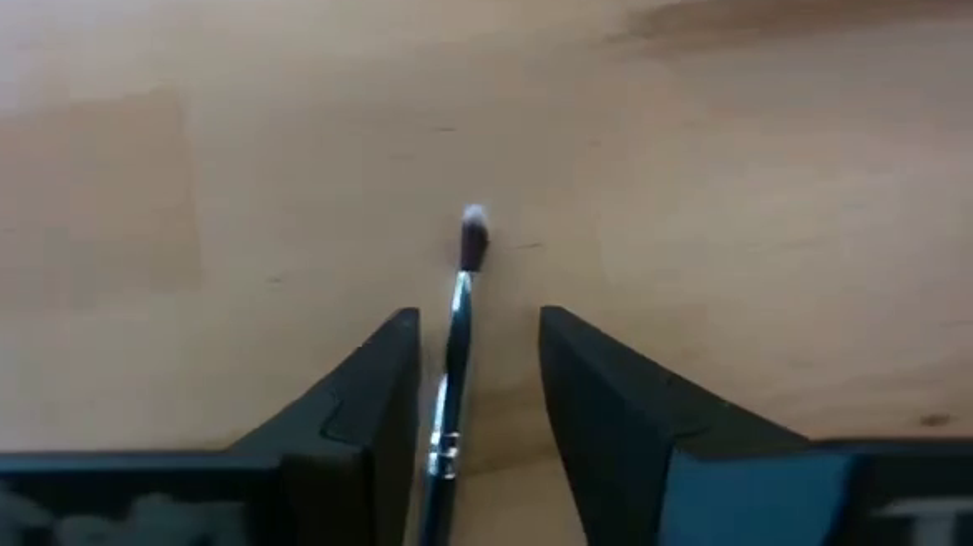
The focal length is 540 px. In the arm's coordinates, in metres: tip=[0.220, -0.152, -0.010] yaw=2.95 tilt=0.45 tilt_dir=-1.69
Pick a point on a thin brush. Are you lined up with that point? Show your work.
Thin brush: pixel (444, 455)
Spot straight below the gripper: (487, 329)
Offset right in the picture ~ -0.009 m
Offset up in the picture ~ -0.027 m
Picture right, in the arm's axes = (cos(yaw), sin(yaw)) = (cos(2.95), sin(2.95)) = (-0.982, 0.190)
Picture up, in the arm's axes = (-sin(yaw), cos(yaw)) = (-0.190, -0.982)
Move = offset right * picture right + offset up * picture up = -0.009 * (-0.982, 0.190) + (-0.027) * (-0.190, -0.982) = (0.014, 0.025) m
New position = tip + move = (0.220, -0.152) + (0.014, 0.025) = (0.234, -0.127) m
Length of the move = sqrt(0.014**2 + 0.025**2) = 0.029 m
Lined up (within 0.02 m)? 0.029 >= 0.02, so no
